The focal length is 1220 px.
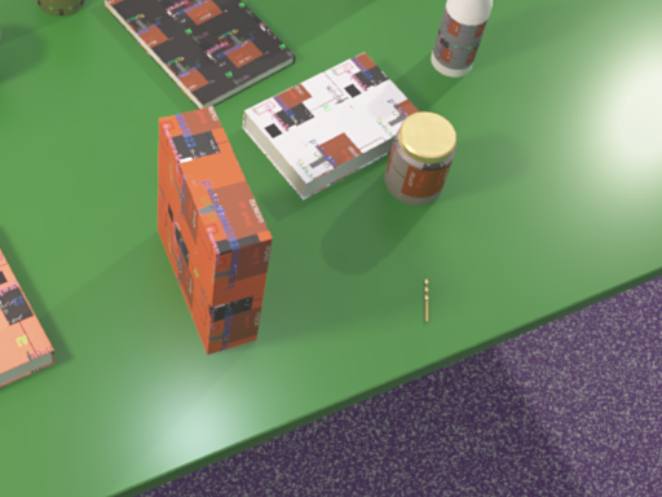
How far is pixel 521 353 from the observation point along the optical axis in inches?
85.05

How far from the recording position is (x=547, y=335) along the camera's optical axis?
2.187m

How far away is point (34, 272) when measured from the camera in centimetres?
143.4

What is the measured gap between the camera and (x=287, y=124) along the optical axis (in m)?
1.552

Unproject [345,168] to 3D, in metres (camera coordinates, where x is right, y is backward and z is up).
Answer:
(0.019, -1.551, 0.101)

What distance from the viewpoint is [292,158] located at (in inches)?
60.02

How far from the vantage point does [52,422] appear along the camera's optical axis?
133.7cm

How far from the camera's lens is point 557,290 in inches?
59.49

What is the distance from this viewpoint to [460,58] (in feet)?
5.408

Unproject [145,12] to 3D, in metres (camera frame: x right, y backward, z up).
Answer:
(-0.250, -1.650, 0.318)

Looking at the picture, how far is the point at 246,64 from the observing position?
5.327 ft
